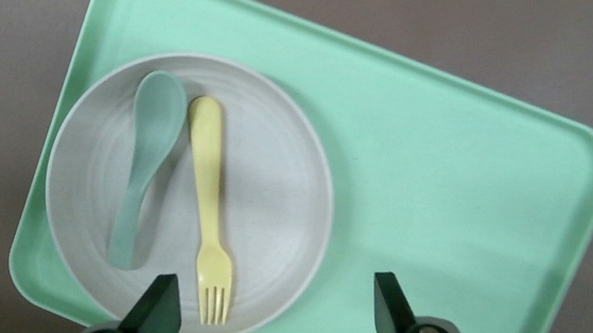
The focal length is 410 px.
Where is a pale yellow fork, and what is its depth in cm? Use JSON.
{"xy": [214, 267], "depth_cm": 29.3}
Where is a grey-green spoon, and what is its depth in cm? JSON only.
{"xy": [160, 104], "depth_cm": 27.4}
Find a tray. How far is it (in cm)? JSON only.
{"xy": [472, 193], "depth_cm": 28.5}
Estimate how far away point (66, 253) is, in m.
0.284
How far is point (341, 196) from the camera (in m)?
0.292
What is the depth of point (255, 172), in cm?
29.2
